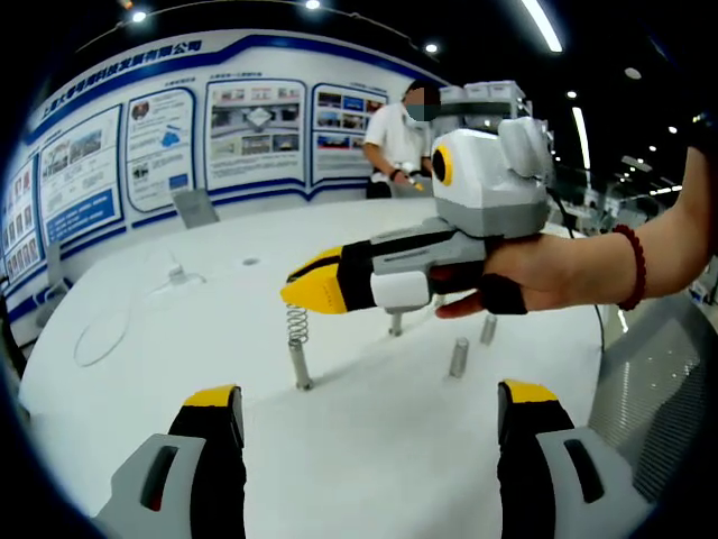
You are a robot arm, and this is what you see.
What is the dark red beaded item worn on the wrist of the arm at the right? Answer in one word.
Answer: Bracelet
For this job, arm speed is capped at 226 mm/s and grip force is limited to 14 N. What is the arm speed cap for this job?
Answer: 226 mm/s
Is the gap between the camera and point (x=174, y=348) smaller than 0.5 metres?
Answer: Yes.
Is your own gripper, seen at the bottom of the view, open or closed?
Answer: Your gripper is open, with its two fingers wide apart.
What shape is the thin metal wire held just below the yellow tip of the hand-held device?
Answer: It is coiled into a helix.
